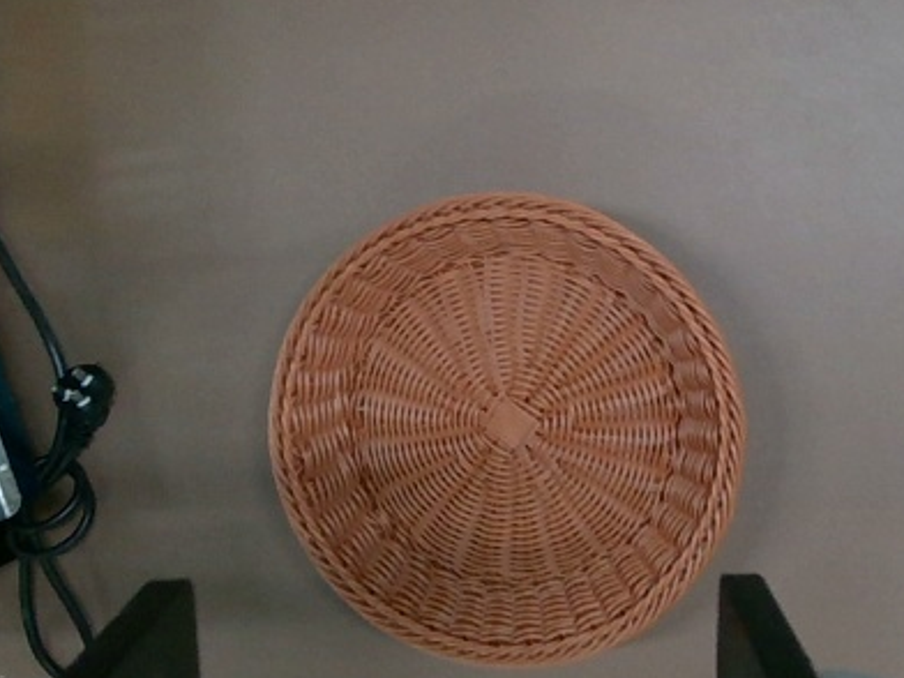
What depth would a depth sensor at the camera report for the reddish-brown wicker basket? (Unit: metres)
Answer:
About 0.585 m from the camera.
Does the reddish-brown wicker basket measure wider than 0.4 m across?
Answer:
No
